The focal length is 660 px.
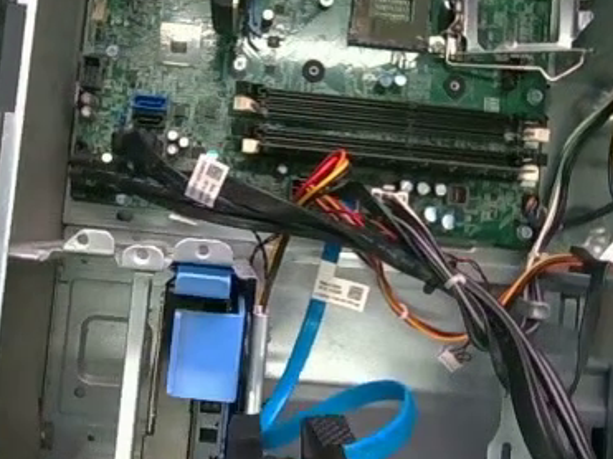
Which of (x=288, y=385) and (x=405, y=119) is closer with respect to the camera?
(x=288, y=385)

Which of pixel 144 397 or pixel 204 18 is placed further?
pixel 204 18

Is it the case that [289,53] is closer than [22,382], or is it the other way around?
[22,382]

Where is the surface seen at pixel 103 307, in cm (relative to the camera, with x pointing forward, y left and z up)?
(34.2, 10.8, -4.2)

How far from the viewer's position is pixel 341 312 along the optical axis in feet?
1.177

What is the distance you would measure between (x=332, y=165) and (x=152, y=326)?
112 millimetres

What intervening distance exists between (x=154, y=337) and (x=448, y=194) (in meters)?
0.192

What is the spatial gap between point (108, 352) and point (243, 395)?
0.161m

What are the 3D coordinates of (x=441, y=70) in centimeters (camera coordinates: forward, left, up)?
(35.0, -7.1, 8.4)

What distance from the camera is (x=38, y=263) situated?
0.299 meters

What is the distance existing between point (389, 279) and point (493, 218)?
6.3 centimetres

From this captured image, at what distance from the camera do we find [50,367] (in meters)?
0.338

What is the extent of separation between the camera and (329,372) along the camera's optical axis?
1.177 ft

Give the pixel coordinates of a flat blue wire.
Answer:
(298, 360)

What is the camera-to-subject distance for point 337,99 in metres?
0.335

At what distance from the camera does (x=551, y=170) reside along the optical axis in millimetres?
363

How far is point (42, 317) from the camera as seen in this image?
0.313 m

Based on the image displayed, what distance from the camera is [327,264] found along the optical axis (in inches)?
11.77
